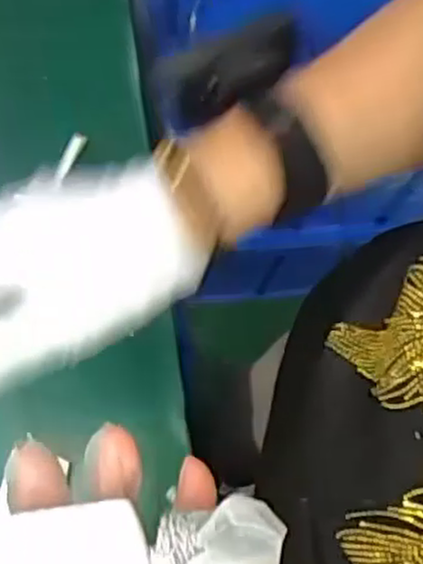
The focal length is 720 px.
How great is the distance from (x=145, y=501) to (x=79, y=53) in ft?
1.15

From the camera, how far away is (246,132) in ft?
1.07

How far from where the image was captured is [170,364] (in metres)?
0.50

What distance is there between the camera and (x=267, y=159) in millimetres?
327

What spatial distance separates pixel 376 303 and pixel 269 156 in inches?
3.46

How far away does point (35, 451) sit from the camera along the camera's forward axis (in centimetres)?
22.5

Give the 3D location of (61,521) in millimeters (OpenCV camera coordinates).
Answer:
(-43, 69, 200)

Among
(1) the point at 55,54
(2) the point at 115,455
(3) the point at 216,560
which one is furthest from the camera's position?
(1) the point at 55,54

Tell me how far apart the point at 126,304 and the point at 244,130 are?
93 mm

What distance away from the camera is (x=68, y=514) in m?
0.20

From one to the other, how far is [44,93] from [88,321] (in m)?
0.32

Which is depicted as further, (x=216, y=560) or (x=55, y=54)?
(x=55, y=54)

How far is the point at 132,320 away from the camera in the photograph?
32.4 cm

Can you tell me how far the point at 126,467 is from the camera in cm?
22.8

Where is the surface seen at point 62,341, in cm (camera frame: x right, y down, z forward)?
(-6.8, 2.7, 32.3)

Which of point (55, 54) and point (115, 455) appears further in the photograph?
point (55, 54)

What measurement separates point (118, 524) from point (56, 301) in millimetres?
134

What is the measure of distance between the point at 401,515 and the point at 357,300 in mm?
135

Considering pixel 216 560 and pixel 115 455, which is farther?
pixel 115 455

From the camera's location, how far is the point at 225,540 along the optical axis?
18.9 centimetres

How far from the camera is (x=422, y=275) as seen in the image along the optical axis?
291mm

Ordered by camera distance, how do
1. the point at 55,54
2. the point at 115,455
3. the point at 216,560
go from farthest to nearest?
the point at 55,54, the point at 115,455, the point at 216,560

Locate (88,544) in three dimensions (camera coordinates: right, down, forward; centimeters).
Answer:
(-3.6, 7.6, 20.2)
